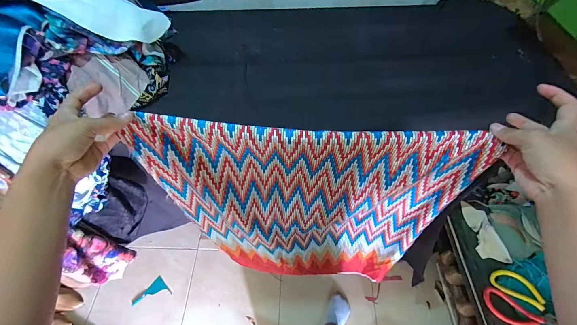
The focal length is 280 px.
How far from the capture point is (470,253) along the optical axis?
26.62 inches

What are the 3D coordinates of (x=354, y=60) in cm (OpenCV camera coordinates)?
(17.2, -26.5, 72.1)

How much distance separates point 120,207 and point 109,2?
482 mm

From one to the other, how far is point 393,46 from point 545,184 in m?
0.591

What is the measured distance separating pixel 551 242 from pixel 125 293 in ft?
4.766

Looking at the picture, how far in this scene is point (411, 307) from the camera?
46.13 inches

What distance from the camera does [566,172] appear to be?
0.887 ft

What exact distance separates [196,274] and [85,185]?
804mm

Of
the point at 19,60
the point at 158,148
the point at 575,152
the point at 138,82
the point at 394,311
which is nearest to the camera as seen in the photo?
the point at 575,152

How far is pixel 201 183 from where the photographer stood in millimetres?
436

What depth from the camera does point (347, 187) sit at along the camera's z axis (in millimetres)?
434

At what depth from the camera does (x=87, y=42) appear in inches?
22.23

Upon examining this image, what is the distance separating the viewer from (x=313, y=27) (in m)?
0.819

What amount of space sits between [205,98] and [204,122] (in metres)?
0.280

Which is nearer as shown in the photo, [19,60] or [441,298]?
[19,60]

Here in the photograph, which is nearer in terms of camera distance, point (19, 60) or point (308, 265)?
point (19, 60)

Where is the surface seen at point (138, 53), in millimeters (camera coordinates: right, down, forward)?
(-335, -243, 621)

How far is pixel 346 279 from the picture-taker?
47.60 inches

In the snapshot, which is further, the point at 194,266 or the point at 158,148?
the point at 194,266

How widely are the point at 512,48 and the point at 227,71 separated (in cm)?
72.8

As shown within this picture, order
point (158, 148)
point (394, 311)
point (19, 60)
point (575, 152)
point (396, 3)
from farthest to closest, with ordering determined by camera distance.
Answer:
point (394, 311), point (396, 3), point (19, 60), point (158, 148), point (575, 152)

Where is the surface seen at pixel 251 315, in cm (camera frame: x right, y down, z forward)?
(-15.5, 64.1, 116.5)

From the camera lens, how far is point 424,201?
0.466 meters
